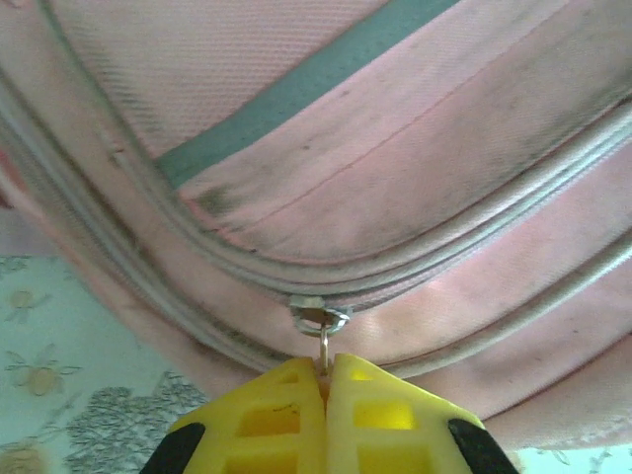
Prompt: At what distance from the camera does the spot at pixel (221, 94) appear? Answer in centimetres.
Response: 9.6cm

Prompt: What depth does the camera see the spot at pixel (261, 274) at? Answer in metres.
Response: 0.098m

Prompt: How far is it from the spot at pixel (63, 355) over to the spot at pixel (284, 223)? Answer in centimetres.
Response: 15.8cm

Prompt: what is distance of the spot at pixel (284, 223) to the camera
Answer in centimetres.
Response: 10.0cm

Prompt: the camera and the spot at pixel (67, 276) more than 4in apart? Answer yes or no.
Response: yes

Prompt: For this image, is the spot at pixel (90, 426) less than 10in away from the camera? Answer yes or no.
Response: yes

